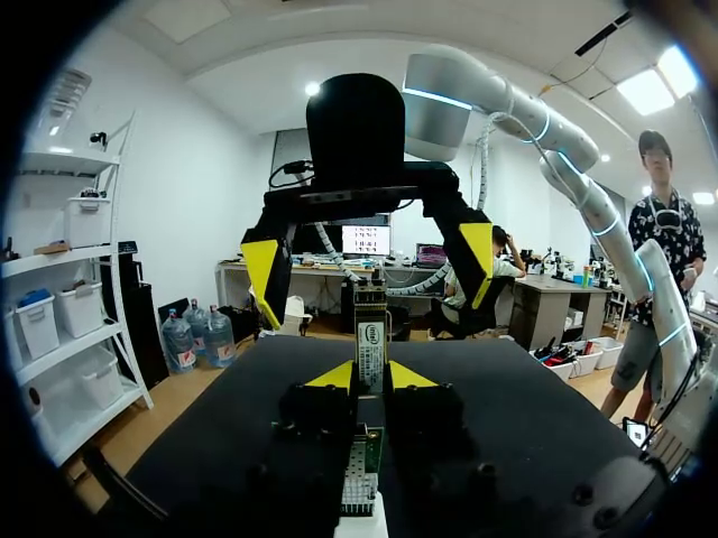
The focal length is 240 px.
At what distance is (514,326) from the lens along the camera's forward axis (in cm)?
175.2

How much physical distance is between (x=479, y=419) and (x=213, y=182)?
114.66 inches

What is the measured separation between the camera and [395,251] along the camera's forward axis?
2938mm

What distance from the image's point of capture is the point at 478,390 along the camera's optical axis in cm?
35.5

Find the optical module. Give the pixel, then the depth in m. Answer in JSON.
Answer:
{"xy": [370, 330], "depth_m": 0.109}

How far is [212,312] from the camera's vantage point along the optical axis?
1.55 metres

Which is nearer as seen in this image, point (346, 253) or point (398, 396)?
point (398, 396)

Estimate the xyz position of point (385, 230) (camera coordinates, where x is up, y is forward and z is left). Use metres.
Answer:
(0.522, 2.786, -0.180)

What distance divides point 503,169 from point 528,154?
55.0cm

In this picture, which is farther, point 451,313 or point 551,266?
point 551,266

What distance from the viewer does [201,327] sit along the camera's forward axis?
1513 mm

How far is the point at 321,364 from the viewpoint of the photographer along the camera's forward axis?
0.45 meters

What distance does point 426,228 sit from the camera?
112.63 inches

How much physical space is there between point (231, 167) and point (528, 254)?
339.8 cm

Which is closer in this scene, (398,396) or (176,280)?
(398,396)

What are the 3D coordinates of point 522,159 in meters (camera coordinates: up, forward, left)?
(1.592, 2.501, -2.112)

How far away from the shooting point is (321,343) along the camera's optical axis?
550 mm

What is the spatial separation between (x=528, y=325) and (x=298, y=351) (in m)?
1.81
